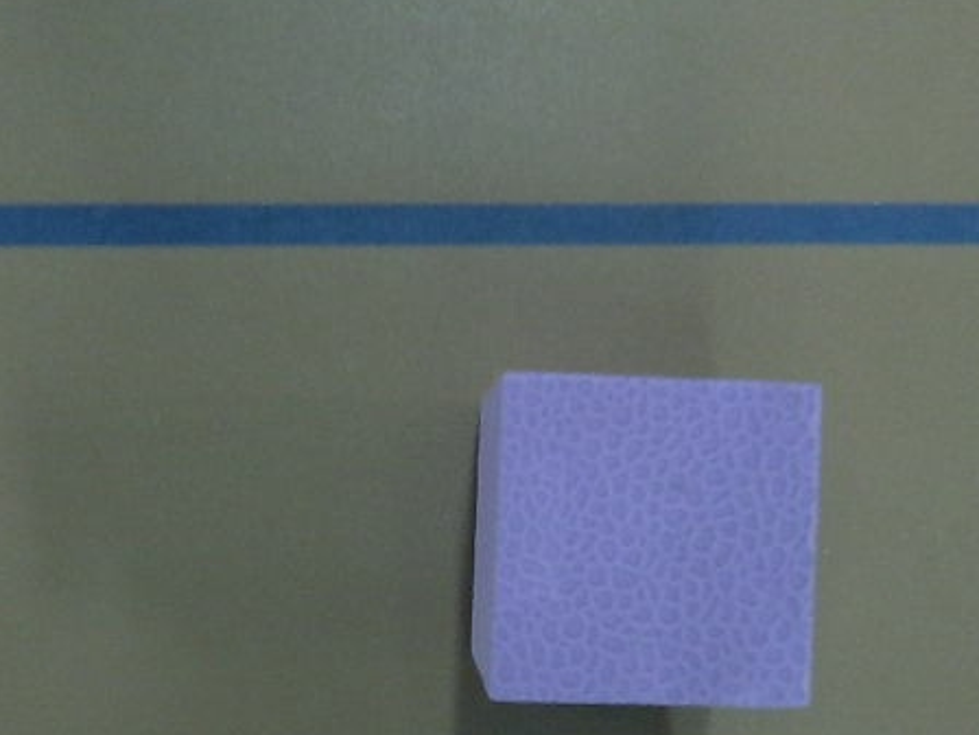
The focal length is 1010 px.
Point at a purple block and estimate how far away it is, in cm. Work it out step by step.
Location: (647, 504)
Edges: (640, 703), (652, 379)
Span in the image = √((652 − 640)² + (703 − 379)²) = 324 px
Physical span ≈ 6.0 cm
Depth = focal length × physical span / span in the image = 1010 × 6.0 / 324 = 18.7 cm
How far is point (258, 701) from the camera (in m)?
0.245
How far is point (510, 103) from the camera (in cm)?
24.8
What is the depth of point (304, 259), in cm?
24.6
